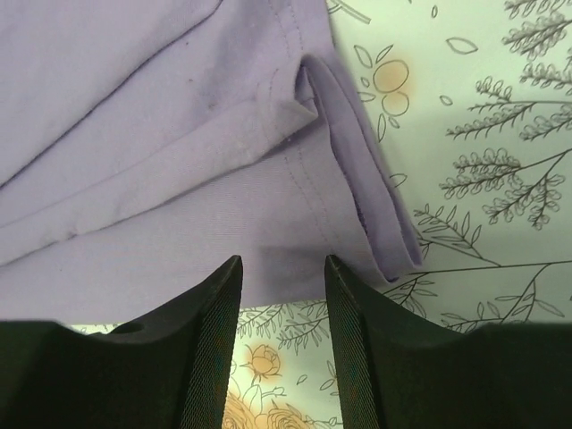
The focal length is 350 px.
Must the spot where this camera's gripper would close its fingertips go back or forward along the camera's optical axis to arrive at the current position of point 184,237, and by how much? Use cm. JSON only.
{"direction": "forward", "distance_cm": 3.1}

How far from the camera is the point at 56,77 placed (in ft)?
0.662

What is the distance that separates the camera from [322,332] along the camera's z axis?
0.163m

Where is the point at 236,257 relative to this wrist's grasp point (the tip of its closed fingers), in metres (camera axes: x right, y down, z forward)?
(-0.019, -0.003, -0.008)

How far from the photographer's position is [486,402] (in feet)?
0.115

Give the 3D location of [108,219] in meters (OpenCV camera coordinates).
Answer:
(-0.102, 0.001, 0.199)

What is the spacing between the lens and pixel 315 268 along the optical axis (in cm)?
15.5

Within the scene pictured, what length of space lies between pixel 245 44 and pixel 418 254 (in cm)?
11.1

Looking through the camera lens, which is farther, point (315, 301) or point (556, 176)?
point (315, 301)

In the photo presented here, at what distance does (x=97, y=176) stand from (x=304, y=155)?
0.128m

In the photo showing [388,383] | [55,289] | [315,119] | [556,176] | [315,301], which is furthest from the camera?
[55,289]

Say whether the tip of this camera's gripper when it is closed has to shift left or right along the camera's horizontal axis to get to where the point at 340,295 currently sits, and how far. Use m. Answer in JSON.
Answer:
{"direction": "right", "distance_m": 0.018}

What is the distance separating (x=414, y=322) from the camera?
0.263 feet

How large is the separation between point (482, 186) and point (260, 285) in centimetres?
10.4

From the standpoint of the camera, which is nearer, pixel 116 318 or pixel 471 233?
pixel 471 233

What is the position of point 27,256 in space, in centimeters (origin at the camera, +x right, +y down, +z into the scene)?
(-18.4, 2.7, 24.6)

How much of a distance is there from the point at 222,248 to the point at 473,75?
12.5 centimetres

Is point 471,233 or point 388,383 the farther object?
point 471,233

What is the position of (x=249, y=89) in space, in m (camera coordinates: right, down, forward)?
(-0.015, -0.055, 0.149)

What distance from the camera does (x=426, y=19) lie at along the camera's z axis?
119mm

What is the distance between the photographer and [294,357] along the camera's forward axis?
0.173 m

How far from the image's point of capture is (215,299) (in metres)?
0.097

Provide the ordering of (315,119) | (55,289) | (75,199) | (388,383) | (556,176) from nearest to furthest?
(388,383) < (556,176) < (315,119) < (75,199) < (55,289)

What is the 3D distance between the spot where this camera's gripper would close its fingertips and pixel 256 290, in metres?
0.032

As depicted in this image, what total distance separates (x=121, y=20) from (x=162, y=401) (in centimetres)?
17.7

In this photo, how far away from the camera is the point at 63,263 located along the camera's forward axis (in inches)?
9.12

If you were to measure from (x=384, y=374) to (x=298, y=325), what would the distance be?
0.370ft
